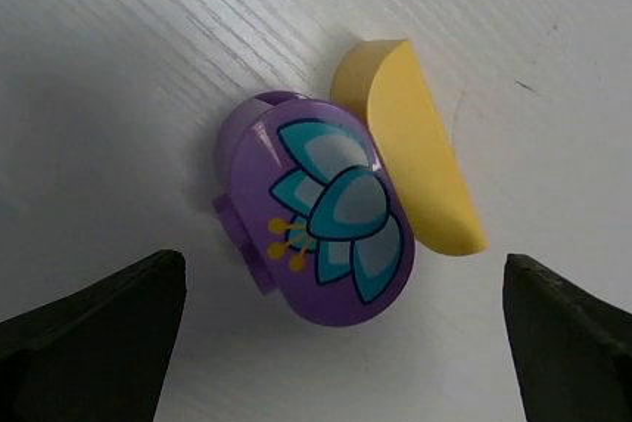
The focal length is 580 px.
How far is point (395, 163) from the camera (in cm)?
15.1
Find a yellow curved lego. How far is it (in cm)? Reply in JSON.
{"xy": [380, 84], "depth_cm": 14.6}
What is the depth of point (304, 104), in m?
0.14
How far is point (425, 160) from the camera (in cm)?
15.4
